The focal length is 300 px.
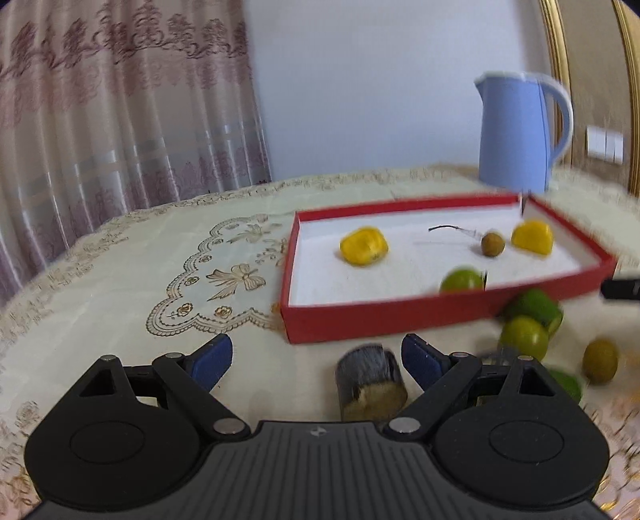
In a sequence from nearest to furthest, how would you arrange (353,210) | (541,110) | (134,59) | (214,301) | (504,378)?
(504,378), (214,301), (353,210), (541,110), (134,59)

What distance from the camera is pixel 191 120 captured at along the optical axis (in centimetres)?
96.8

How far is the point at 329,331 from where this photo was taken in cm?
20.0

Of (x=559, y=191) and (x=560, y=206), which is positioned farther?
(x=559, y=191)

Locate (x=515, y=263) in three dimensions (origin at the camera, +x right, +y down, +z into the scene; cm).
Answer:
(20.1, -0.3, 25.9)

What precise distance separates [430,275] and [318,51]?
1.20 metres

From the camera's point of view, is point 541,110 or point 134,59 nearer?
point 541,110

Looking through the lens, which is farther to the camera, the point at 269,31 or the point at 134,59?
the point at 269,31

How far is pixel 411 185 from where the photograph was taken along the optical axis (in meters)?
0.53

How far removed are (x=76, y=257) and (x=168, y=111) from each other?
2.153 ft

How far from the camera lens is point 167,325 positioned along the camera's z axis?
0.799 ft

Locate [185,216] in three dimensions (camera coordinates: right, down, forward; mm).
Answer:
(-257, -97, 538)

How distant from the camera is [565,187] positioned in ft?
1.59

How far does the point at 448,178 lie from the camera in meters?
0.57

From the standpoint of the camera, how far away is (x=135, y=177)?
841mm

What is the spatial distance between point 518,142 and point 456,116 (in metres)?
0.71

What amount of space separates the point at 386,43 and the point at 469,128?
1.564ft

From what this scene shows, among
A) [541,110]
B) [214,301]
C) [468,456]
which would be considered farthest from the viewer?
[541,110]

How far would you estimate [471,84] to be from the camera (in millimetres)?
891

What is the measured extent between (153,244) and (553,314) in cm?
51.5

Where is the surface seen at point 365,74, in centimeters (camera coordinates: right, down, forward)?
(19.3, -78.0, 103.1)

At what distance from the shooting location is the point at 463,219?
35.1 cm

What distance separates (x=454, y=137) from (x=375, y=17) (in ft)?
1.96
